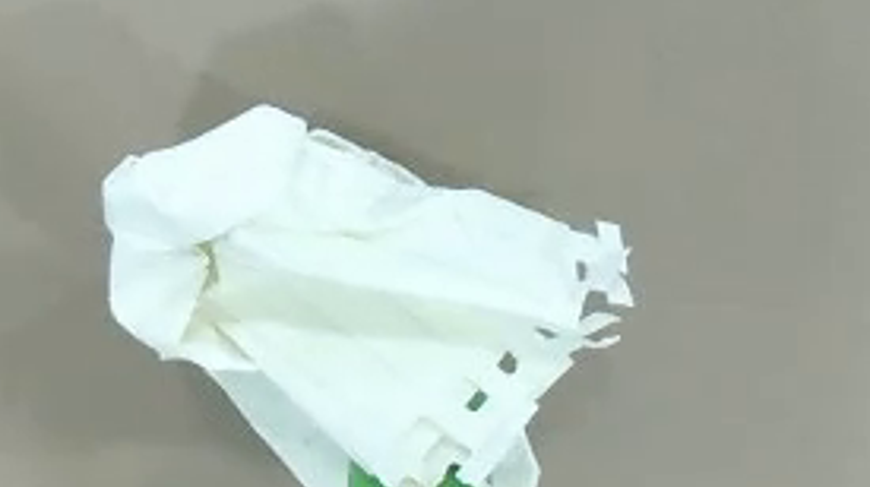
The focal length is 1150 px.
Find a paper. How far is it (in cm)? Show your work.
Pixel: (390, 324)
Edge pixels: (111, 244), (541, 393)
Apparent size = sqrt((541 - 111)^2 + (393 - 244)^2) = 455 px
Physical size: about 5.4 cm
Depth = focal length * physical size / apparent size = 1150 * 5.4 / 455 = 13.6 cm
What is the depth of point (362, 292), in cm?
13.2
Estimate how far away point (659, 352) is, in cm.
16.5
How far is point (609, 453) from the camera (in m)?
0.170
